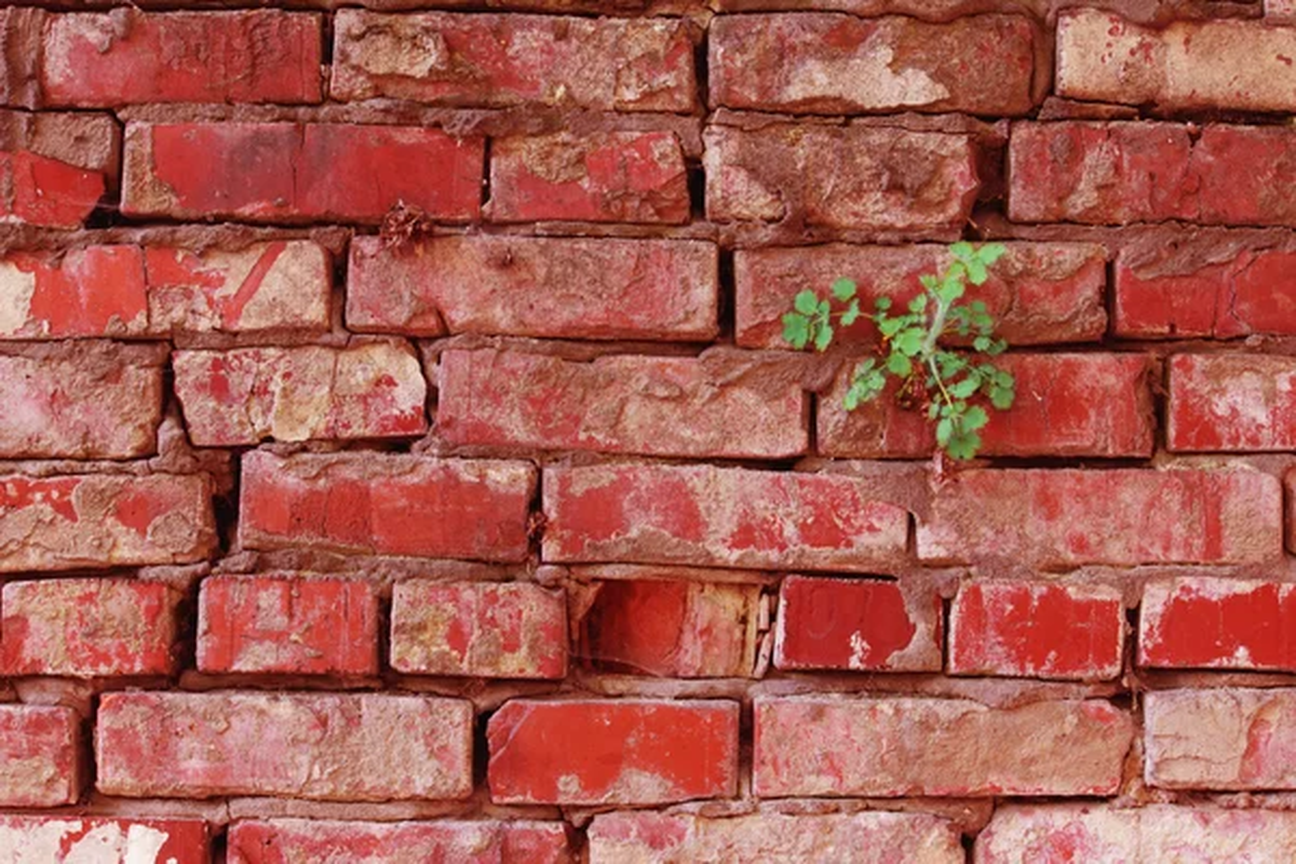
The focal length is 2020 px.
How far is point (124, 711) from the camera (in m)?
1.21
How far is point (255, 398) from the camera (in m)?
1.23
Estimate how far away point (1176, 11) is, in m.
1.24
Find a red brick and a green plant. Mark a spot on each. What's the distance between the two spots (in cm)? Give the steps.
Red brick: at (286, 748), depth: about 121.0 cm
Green plant: at (921, 348), depth: about 118.9 cm
Gap in the image plane: about 44.7 cm
Depth gap = 121.0 - 118.9 = 2.1 cm
Total distance = sqrt(gap in the image plane^2 + depth gap^2) = sqrt(44.7^2 + 2.1^2) = 44.7 cm
